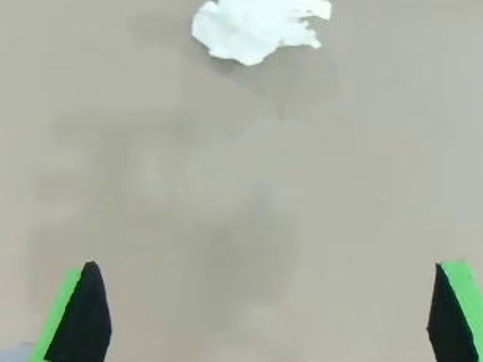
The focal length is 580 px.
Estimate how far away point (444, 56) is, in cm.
41.3
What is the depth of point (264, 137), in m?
0.371
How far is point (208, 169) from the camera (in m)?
0.359
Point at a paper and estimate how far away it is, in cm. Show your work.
Pixel: (255, 19)
Edge pixels: (206, 4), (317, 41)
Size in the image = √((317 - 206)² + (41 - 4)²) = 117 px
Real size ≈ 7.3 cm
Depth = focal length · real size / size in the image = 580 · 7.3 / 117 = 36.2 cm
